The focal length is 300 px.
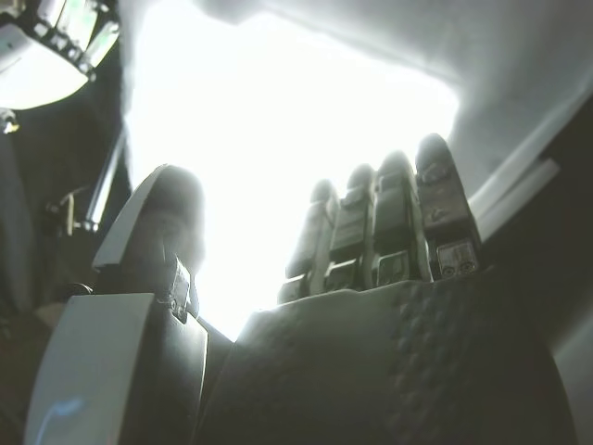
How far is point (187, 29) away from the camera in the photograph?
420 mm

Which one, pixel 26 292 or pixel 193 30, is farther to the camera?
pixel 26 292

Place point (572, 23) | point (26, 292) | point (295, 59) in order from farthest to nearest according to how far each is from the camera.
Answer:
1. point (26, 292)
2. point (295, 59)
3. point (572, 23)

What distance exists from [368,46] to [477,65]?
11.9cm

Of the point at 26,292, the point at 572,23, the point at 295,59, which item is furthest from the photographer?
the point at 26,292

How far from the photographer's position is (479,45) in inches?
12.07

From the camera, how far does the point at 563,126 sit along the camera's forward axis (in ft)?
0.955

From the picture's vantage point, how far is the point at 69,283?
703mm

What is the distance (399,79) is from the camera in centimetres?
34.6

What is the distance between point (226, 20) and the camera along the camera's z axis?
0.396 meters

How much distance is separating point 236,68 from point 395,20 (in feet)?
0.700

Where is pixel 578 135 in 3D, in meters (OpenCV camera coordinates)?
(0.250, -0.097, 0.287)

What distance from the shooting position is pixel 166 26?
0.430 metres

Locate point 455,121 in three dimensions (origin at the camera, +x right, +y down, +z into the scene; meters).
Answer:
(0.155, -0.129, 0.342)

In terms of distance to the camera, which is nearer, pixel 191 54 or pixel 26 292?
pixel 191 54

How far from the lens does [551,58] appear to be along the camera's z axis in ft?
0.943

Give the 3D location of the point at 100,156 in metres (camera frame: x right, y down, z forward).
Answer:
(-0.404, -0.150, 0.565)

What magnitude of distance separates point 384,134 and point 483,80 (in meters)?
0.114

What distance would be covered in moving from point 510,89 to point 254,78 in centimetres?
30.7

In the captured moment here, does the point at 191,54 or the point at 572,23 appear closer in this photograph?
the point at 572,23

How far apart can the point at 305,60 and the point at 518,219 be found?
1.021ft

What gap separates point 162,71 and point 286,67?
0.694 feet

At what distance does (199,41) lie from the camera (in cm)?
42.0
